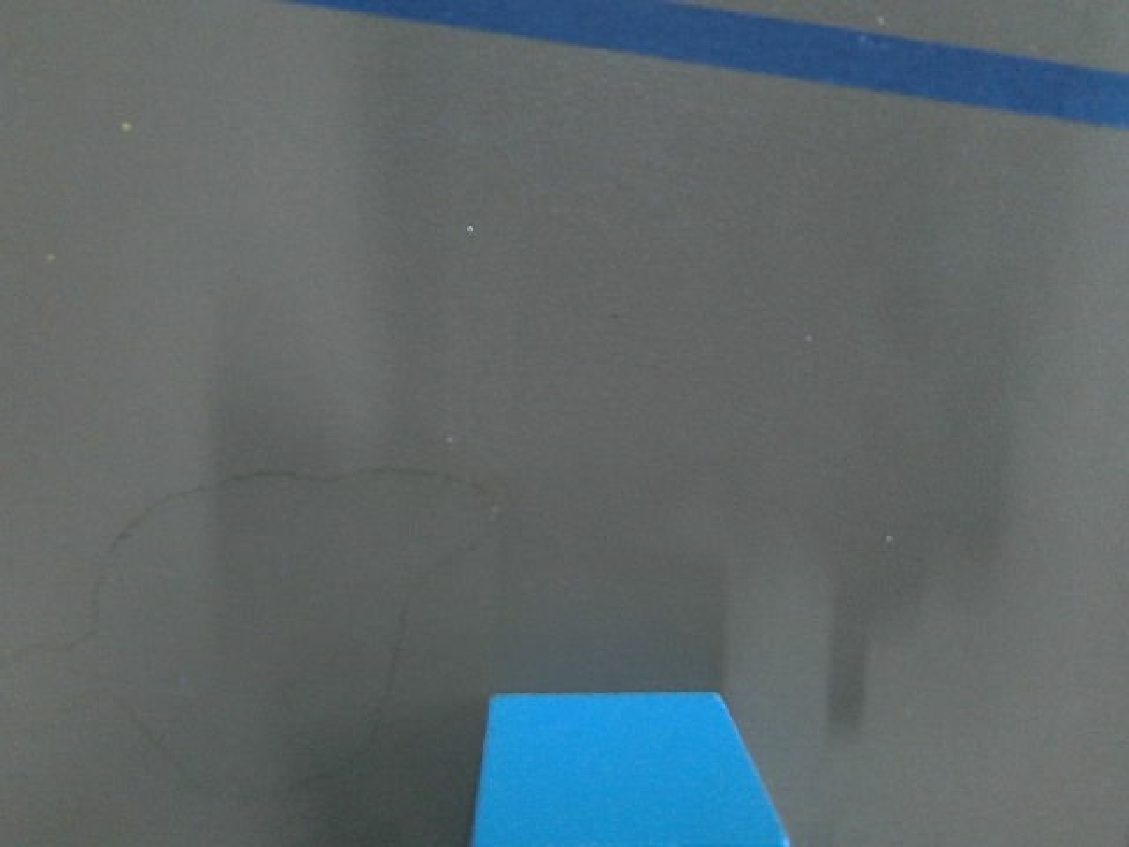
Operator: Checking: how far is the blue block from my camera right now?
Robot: 14.1 centimetres.
